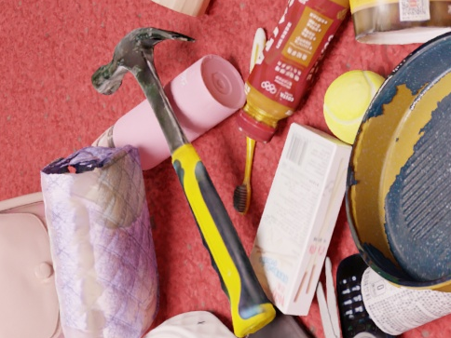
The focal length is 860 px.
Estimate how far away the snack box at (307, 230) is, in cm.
77.9
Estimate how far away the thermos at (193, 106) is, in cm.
92.3
